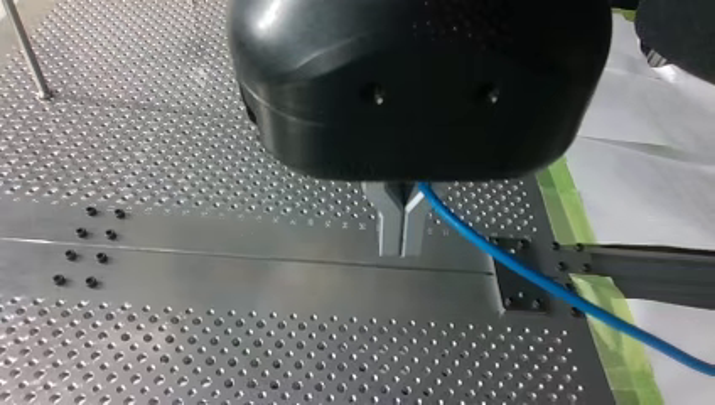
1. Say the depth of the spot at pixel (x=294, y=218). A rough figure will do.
592 millimeters or so.
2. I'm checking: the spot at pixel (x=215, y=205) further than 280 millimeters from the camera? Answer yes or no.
yes
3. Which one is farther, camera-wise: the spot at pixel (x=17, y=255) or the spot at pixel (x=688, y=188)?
It would be the spot at pixel (x=688, y=188).
